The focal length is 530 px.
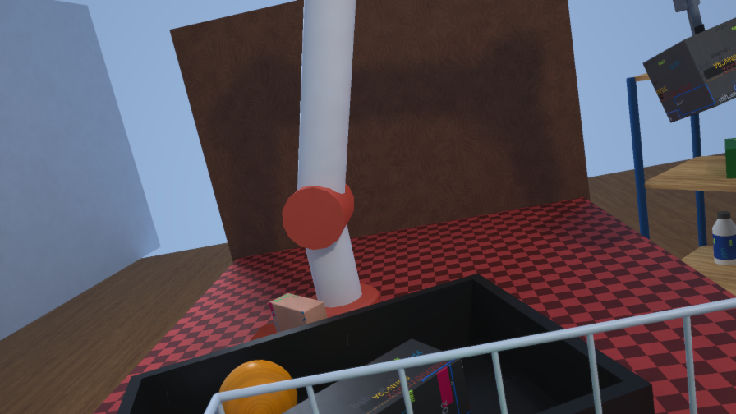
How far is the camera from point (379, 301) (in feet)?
2.33

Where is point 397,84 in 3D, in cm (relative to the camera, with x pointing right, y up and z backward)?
(5.8, 24.6, -105.3)

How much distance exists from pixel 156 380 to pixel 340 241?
267 millimetres

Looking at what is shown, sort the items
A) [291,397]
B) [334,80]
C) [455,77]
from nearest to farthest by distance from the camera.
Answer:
[291,397]
[334,80]
[455,77]

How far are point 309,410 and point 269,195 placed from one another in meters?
0.77

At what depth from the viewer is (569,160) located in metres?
1.06

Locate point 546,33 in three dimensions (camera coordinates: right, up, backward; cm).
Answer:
(34.4, 33.5, -101.2)

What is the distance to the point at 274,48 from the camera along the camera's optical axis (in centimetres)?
105.3

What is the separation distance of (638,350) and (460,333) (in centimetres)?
17.9

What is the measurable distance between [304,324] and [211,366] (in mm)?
101

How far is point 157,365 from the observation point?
715 millimetres

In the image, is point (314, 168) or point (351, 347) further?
point (314, 168)

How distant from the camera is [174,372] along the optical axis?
20.44 inches

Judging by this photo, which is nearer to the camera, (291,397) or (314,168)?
(291,397)

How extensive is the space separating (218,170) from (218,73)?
201mm

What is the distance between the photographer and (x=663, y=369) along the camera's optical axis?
0.49 meters

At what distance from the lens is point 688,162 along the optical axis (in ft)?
4.77

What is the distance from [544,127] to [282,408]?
82.5cm

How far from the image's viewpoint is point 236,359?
53.3cm

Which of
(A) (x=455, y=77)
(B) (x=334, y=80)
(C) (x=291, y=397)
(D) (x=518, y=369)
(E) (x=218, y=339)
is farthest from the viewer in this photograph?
(A) (x=455, y=77)

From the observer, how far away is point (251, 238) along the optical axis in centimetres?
115.1

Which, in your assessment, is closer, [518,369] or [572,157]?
[518,369]

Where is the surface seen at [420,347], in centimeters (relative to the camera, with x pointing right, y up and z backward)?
(4.5, -12.1, -45.1)
